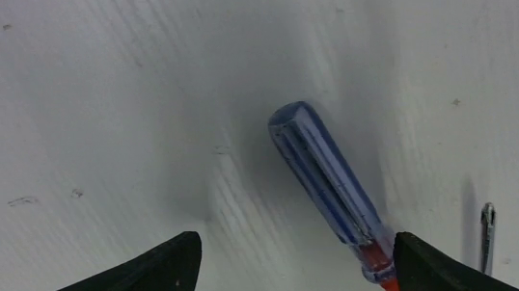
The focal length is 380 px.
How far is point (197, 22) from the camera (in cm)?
12.9
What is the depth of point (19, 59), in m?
0.129
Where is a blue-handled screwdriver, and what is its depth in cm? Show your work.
Location: (328, 179)
Opposite edges: (324, 218), (365, 193)
Apparent span = sqrt((365 - 324)**2 + (218 - 193)**2) = 48 px
True span ~ 1.9 cm
Depth = focal length * true span / apparent span = 380 * 1.9 / 48 = 15.0 cm
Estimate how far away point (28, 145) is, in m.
0.142
